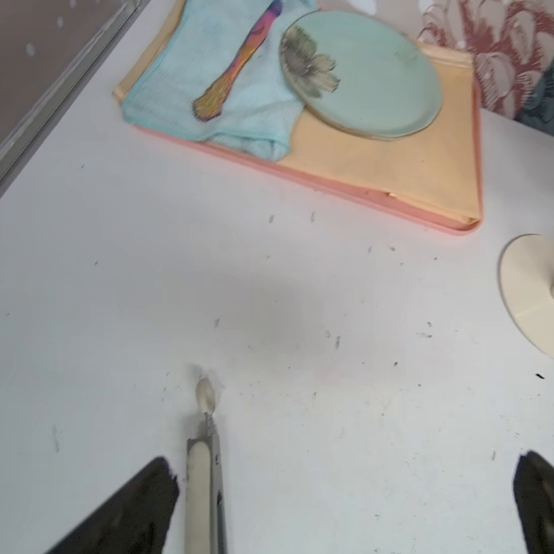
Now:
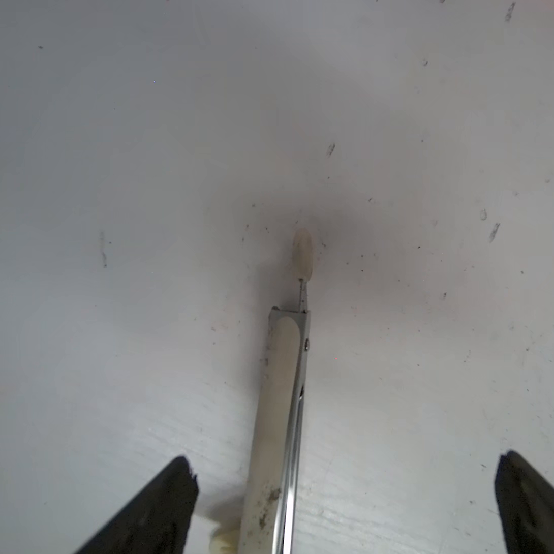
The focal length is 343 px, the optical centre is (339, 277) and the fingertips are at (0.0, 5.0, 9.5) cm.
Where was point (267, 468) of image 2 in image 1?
out of view
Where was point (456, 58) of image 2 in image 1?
[287, 248]
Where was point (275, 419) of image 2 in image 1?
[199, 522]
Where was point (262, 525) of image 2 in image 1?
out of view
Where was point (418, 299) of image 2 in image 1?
[296, 403]
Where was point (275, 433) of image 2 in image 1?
[201, 533]
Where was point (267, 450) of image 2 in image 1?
[196, 548]
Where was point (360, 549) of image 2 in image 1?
out of view
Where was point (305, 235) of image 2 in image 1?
[206, 383]
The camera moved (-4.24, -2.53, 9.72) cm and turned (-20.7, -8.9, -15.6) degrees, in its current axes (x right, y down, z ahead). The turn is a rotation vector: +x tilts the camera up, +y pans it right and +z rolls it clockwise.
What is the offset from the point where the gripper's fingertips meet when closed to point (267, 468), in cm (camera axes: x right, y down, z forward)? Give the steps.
Same point in image 1: out of view, so can't triangulate
Depth ≈ 14.2 cm
Right of the camera ≈ -3.0 cm
Down from the camera ≈ 7.4 cm
From the fingertips = (right, down, depth) − fingertips = (-3.0, 7.4, 14.2) − (0.0, 5.0, 9.5) = (-3.0, 2.4, 4.7) cm
Is that point where the fingertips would close? no
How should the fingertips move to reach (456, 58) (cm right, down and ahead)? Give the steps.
Same point in image 1: (287, 248)
Lens distortion: small
Corrected for the turn = (287, 248) rotated by (20.7, 8.9, 15.6) degrees = (367, 108)
Disparity in x = 367 − 456 = -89 px
Pixels from centre = 367 − 339 = 28 px
Depth = (focal length × move right − pixels from centre × move ahead) / disparity = (343 × (-4.24) − 28 × 9.72) / (-89) = (-1454.32 − 272.16) / (-89) = -1726.48 / (-89) = 19.4 cm
Right of the camera ≈ 6.6 cm
Down from the camera ≈ -11.7 cm
From the fingertips = (right, down, depth) − fingertips = (6.6, -11.7, 19.4) − (0.0, 5.0, 9.5) = (6.6, -16.7, 9.9) cm
Is that point where the fingertips would close? no
